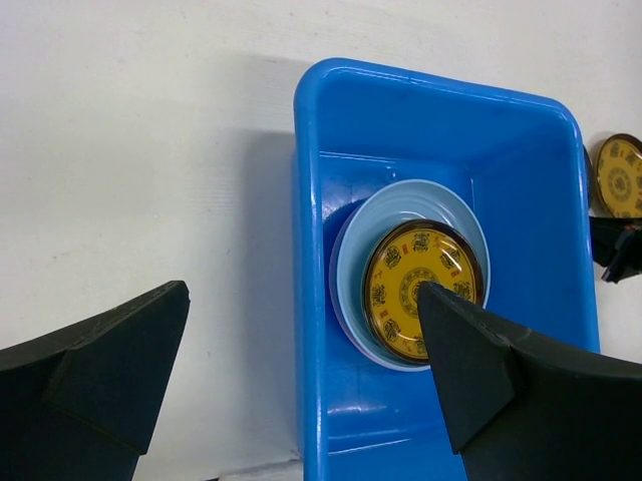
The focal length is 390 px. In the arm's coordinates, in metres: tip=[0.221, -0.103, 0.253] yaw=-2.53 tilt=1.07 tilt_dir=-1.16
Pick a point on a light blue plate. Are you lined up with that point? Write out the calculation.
Light blue plate: pixel (404, 200)
Where the gripper would land if lowered straight down: (230, 297)
Offset right in the image ≈ 0.173 m
Offset up in the image ≈ 0.101 m
Image right, in the arm's axes = (cos(yaw), sin(yaw)) = (cos(-2.53), sin(-2.53)) = (-0.819, -0.574)
Image up, in the arm's axes = (-sin(yaw), cos(yaw)) = (0.574, -0.819)
Move = offset right * image right + offset up * image up = 0.173 * (-0.819, -0.574) + 0.101 * (0.574, -0.819) = (-0.084, -0.182) m
Goal = tip + move = (0.221, -0.103) + (-0.084, -0.182) = (0.137, -0.285) m
Length of the move = sqrt((-0.084)^2 + (-0.182)^2) = 0.200 m
Lined up (within 0.02 m)? 0.200 >= 0.02, so no
